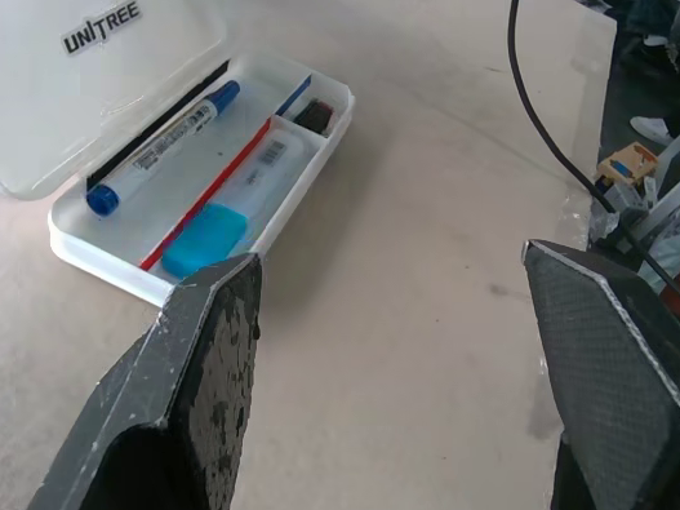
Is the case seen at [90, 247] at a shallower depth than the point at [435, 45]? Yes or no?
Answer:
Yes
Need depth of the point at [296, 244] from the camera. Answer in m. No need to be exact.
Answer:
0.25 metres
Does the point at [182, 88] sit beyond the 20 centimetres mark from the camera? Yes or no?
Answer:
Yes
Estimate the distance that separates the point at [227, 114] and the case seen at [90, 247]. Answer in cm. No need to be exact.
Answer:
12 centimetres
